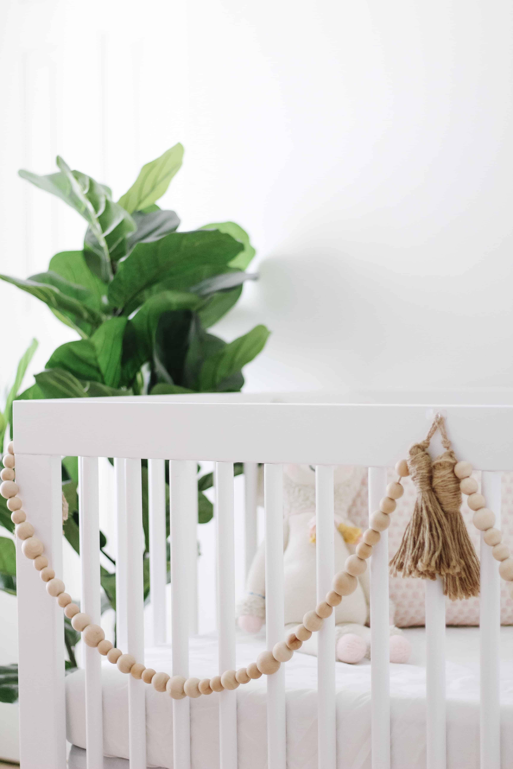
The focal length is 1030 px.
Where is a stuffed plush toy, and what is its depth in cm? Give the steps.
Location: (306, 569)
Edges: (292, 464), (341, 661)
Apparent span = √((341 - 292)² + (661 - 464)²) = 203 px
Physical span ≈ 30.7 cm
Depth = focal length × physical span / apparent span = 1030 × 30.7 / 203 = 155.8 cm
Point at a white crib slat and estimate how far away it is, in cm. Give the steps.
Location: (121, 554)
Edges: (120, 459), (121, 648)
Apparent span = √((121 - 120)² + (648 - 459)²) = 189 px
Physical span ≈ 27.3 cm
Depth = focal length × physical span / apparent span = 1030 × 27.3 / 189 = 148.8 cm
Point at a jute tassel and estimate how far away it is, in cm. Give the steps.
Location: (437, 524)
Edges: (436, 417), (445, 594)
Apparent span = √((445 - 436)² + (594 - 417)²) = 177 px
Physical span ≈ 20.4 cm
Depth = focal length × physical span / apparent span = 1030 × 20.4 / 177 = 118.7 cm
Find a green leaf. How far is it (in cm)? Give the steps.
Location: (168, 264)
Edges: (108, 290), (230, 236)
Apparent span = √((230 - 108)² + (290 - 236)²) = 133 px
Physical span ≈ 22.3 cm
Depth = focal length × physical span / apparent span = 1030 × 22.3 / 133 = 172.7 cm
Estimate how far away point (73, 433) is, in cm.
132.7
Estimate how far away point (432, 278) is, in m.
1.799
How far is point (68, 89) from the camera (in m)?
2.155
